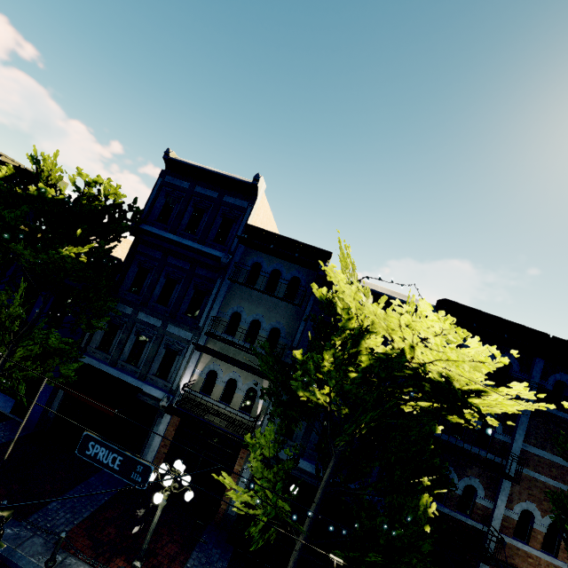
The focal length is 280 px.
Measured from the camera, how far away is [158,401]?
492 inches

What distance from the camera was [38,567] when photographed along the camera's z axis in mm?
7711

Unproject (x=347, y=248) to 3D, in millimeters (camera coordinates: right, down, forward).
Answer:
(1966, -1086, 8797)

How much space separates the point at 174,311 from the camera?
44.4ft

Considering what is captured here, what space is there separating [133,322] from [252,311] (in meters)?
5.65

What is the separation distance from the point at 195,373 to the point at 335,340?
28.6 feet

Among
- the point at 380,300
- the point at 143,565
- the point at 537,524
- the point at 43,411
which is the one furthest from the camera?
the point at 43,411

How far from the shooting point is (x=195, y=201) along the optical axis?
46.3 feet

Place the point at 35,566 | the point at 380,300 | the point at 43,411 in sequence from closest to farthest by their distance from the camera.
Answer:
the point at 380,300, the point at 35,566, the point at 43,411

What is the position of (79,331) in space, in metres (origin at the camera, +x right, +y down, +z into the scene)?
(-9.58, 2.22, 13.30)

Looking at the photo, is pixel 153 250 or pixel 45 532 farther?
pixel 153 250

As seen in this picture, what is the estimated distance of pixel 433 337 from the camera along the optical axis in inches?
177

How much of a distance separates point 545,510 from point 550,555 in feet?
4.90

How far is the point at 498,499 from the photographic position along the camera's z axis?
1062 centimetres

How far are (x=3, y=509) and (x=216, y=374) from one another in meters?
9.27

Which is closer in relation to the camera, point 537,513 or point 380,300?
point 380,300

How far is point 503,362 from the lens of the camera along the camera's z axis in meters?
3.62

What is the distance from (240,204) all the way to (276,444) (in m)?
10.3

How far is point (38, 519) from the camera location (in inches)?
353

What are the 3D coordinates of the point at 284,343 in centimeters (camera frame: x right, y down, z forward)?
(2, 263, 1267)

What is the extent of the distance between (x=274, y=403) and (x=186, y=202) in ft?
34.9

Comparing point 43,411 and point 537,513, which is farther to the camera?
point 43,411

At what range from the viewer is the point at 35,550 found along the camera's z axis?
808 cm
